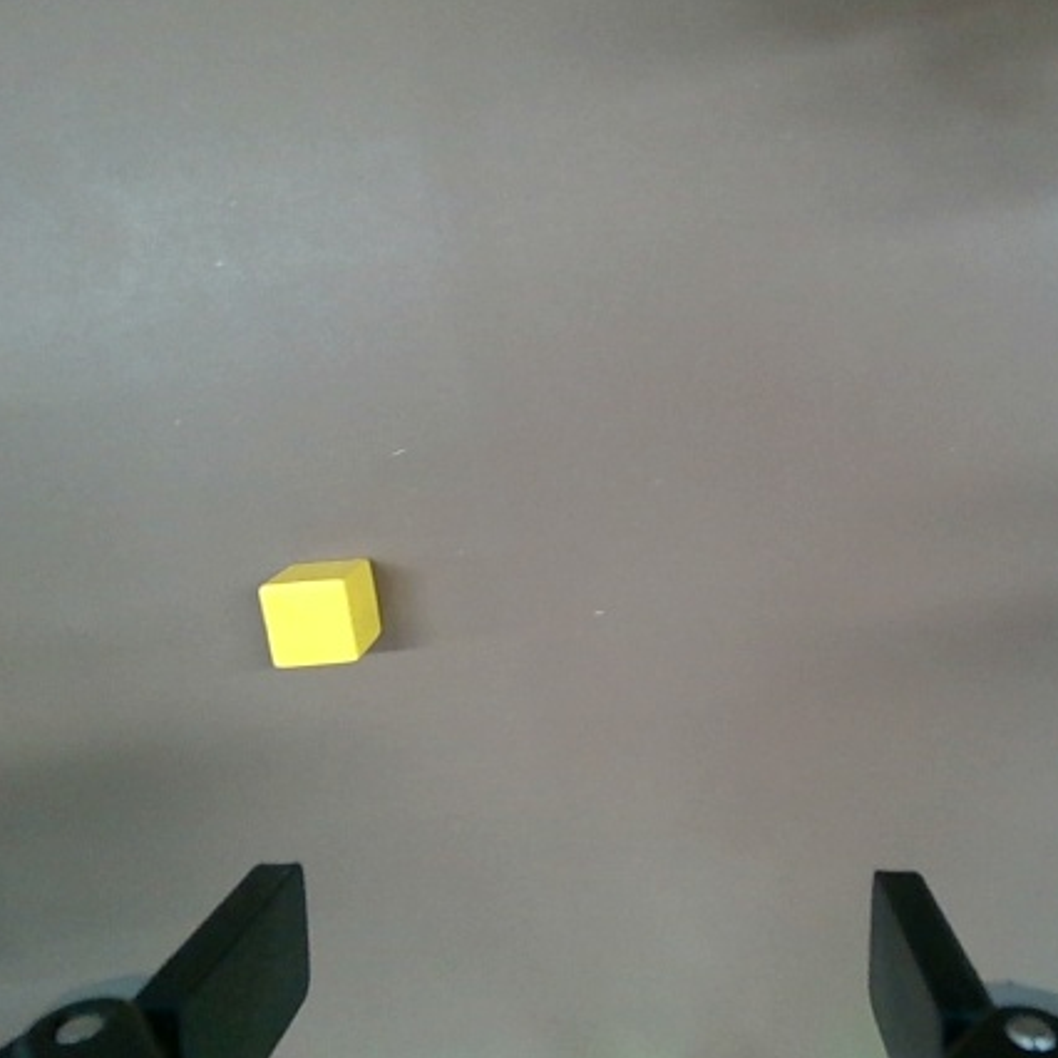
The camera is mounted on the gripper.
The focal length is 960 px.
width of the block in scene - 6.8 cm
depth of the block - 53.6 cm
